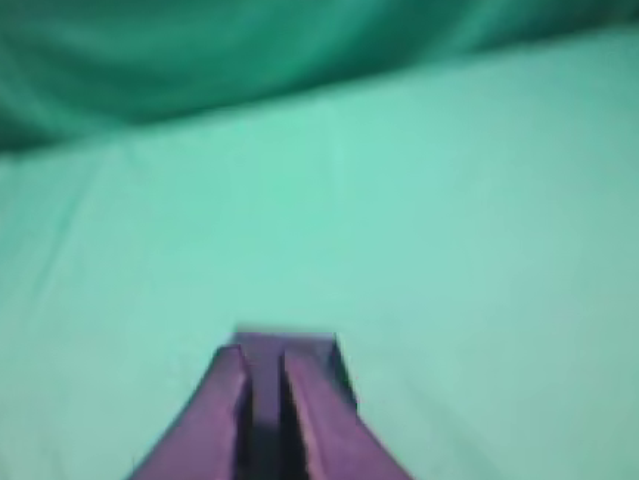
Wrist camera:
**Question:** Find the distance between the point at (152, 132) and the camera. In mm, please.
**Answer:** 635 millimeters

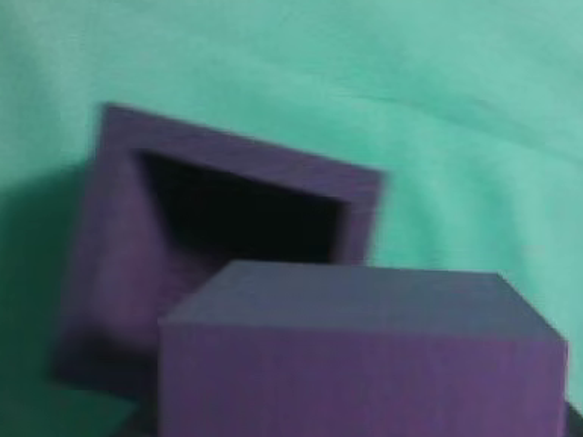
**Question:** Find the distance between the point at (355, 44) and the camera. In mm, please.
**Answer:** 285 millimeters

